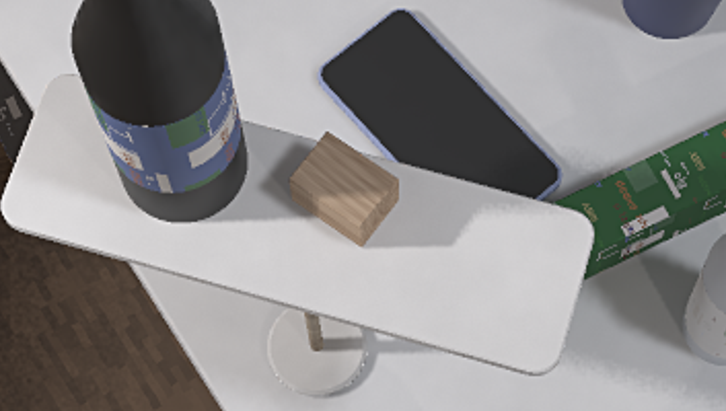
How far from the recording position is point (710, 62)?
1.17 metres

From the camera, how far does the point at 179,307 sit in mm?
1124

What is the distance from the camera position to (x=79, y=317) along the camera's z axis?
1.84 m

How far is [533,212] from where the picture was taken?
2.983ft

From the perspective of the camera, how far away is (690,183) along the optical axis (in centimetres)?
109.2

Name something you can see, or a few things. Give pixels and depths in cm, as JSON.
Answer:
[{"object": "bottle", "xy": [155, 64], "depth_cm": 76.7}, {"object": "block", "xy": [344, 190], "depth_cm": 88.6}, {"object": "box", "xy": [706, 175], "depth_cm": 109.3}]

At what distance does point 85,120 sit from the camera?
931 mm

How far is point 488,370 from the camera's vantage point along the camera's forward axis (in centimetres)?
110.7
